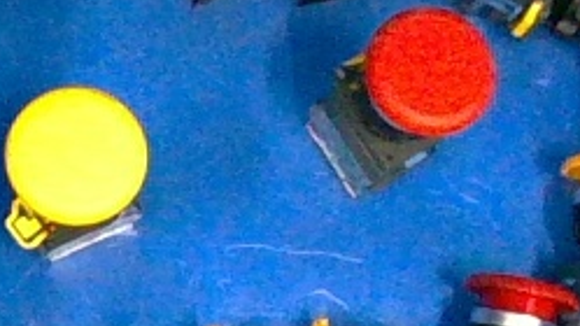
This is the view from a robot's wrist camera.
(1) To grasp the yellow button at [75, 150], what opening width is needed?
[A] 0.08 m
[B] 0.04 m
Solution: B
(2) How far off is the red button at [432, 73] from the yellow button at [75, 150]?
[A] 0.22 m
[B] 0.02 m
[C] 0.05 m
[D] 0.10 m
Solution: D
